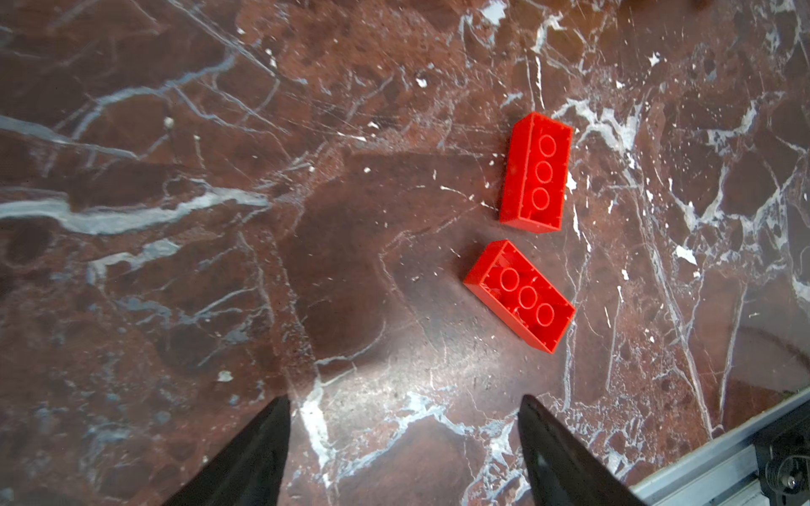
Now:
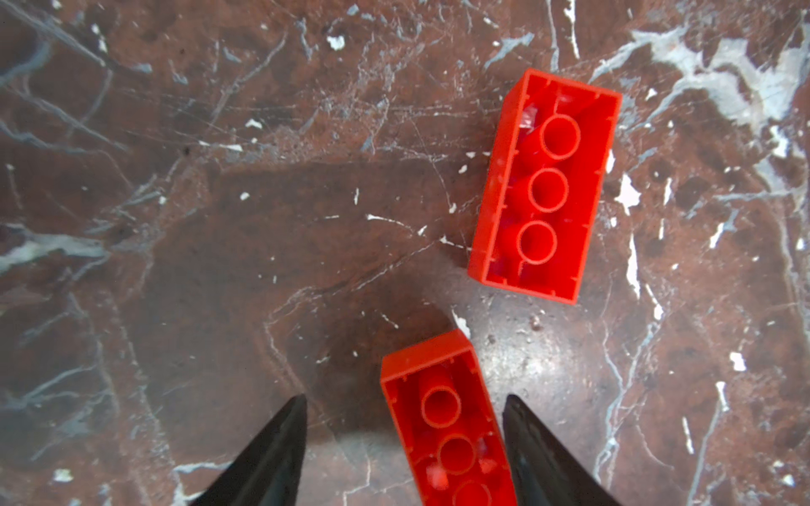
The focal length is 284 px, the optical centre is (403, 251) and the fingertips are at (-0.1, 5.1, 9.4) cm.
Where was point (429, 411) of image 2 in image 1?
[503, 283]
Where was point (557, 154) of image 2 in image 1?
[546, 154]
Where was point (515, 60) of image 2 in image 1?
[514, 105]
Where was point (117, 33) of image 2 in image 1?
[283, 56]
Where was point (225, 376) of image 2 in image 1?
[353, 292]
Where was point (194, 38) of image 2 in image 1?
[335, 67]
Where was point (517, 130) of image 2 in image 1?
[530, 140]
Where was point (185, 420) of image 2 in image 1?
[324, 325]
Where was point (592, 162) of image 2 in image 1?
[562, 160]
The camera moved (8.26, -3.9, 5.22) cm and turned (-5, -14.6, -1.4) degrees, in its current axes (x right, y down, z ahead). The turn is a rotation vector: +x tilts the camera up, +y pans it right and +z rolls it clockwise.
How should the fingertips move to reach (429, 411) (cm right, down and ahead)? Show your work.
Same point in image 1: (503, 283)
Lens distortion: small
Corrected for the turn = (503, 283) rotated by (5, 14.6, 1.4) degrees = (593, 264)
Shift in x = 593 - 429 = 164 px
Pixels from centre = 593 - 403 = 190 px
Depth = (focal length * move right - pixels from centre * move ahead) / shift = (284 * 8.26 - 190 * 5.22) / 164 = (2345.84 - 991.8) / 164 = 1354.04 / 164 = 8.3 cm
Right of the camera ~ 0.8 cm
Down from the camera ~ 4.4 cm
Offset = (right, down, depth) - fingertips = (0.8, 4.4, 8.3) - (-0.1, 5.1, 9.4) = (0.9, -0.7, -1.1) cm
If I closed now, would that point be between the fingertips? maybe
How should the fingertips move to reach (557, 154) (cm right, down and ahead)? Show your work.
Same point in image 1: (546, 154)
Lens distortion: small
Corrected for the turn = (546, 154) rotated by (5, 14.6, 1.4) degrees = (665, 108)
Shift in x = 665 - 557 = 108 px
Pixels from centre = 665 - 403 = 262 px
Depth = (focal length * move right - pixels from centre * move ahead) / shift = (284 * 8.26 - 262 * 5.22) / 108 = (2345.84 - 1367.64) / 108 = 978.2 / 108 = 9.1 cm
Right of the camera ~ 4.9 cm
Down from the camera ~ -2.9 cm
Offset = (right, down, depth) - fingertips = (4.9, -2.9, 9.1) - (-0.1, 5.1, 9.4) = (5.0, -8.0, -0.3) cm
If I closed now, would that point be between the fingertips? no
